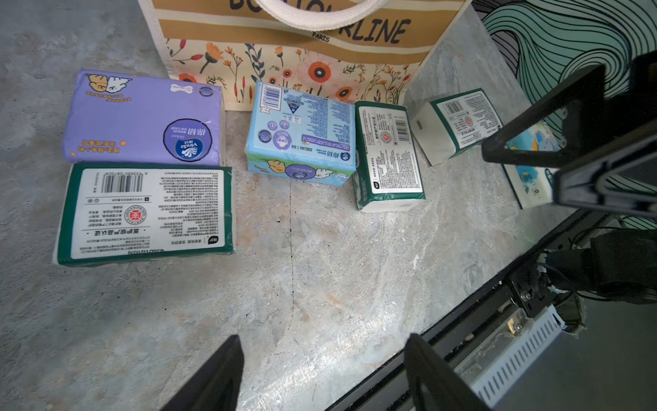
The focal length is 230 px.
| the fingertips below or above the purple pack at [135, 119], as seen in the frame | below |
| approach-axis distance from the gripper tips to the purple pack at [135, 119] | 0.19 metres |
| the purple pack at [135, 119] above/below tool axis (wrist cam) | up: 0.06 metres |
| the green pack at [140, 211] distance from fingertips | 0.21 metres |
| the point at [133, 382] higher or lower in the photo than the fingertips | lower |
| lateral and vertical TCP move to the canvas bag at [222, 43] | left: 0.12 metres; up: 0.13 metres |
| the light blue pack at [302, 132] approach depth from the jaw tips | 0.23 metres |
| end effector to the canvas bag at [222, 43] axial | 0.25 metres |
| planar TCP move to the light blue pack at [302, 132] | left: 0.03 metres; up: 0.04 metres |
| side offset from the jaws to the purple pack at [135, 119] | left: 0.19 metres |
